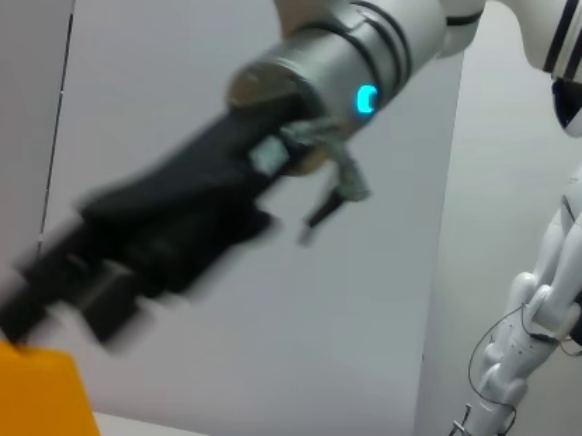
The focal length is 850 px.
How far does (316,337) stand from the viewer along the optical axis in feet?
2.74

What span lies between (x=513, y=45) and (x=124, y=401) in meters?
1.91

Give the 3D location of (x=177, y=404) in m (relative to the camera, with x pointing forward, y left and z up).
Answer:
(0.849, 0.112, -0.184)

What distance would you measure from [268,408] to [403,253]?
0.20 metres

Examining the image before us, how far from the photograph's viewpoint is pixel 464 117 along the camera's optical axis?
97.74 inches

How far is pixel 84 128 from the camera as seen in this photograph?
33.70 inches

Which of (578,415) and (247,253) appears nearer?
(247,253)

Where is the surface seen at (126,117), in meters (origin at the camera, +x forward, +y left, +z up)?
(0.851, 0.165, 0.101)

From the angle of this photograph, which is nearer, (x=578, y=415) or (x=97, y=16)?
(x=97, y=16)

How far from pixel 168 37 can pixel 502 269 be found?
183.1cm

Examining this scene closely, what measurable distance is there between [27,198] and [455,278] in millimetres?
1816

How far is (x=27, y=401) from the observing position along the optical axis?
0.54 m

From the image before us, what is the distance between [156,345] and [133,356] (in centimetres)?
2.5

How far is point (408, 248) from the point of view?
2.706 feet

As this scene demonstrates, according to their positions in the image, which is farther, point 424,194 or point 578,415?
point 578,415

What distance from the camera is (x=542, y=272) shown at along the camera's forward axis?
2141mm

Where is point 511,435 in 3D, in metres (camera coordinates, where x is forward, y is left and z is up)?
(2.478, -0.622, -0.615)

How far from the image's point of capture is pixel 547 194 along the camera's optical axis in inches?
97.37

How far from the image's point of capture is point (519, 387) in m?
1.90

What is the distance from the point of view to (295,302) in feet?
2.75

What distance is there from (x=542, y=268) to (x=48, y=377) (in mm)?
1786
